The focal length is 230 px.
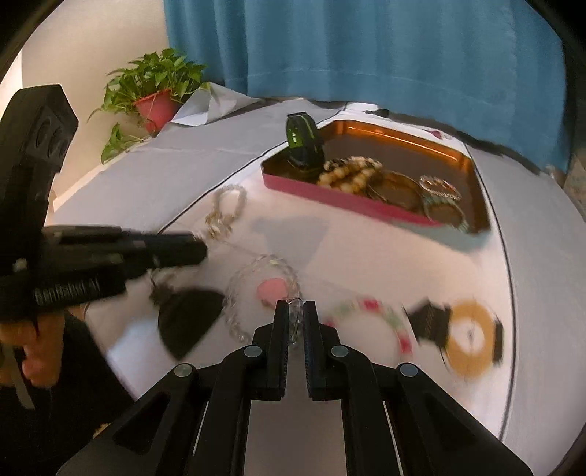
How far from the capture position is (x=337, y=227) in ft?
0.602

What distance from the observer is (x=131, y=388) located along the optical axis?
9.4cm

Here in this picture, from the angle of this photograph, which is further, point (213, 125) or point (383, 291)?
point (213, 125)

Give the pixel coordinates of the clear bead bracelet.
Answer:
(264, 289)

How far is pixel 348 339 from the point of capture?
0.116 meters

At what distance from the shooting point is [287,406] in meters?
0.093

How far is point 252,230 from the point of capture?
0.189 m

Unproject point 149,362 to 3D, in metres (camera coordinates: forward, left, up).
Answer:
(0.109, 0.092, -0.073)

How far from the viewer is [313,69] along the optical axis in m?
0.468

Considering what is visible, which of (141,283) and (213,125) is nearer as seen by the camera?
(141,283)

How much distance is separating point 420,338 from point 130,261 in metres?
0.164

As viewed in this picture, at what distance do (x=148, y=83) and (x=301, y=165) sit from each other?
24.96 inches

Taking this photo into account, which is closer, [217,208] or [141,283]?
[141,283]

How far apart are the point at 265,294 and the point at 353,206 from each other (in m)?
0.108

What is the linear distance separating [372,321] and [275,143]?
31.7 cm

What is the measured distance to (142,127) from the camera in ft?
1.959

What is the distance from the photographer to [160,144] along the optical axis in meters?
0.467

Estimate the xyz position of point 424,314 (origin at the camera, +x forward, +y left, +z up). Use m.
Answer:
(0.121, -0.083, -0.042)
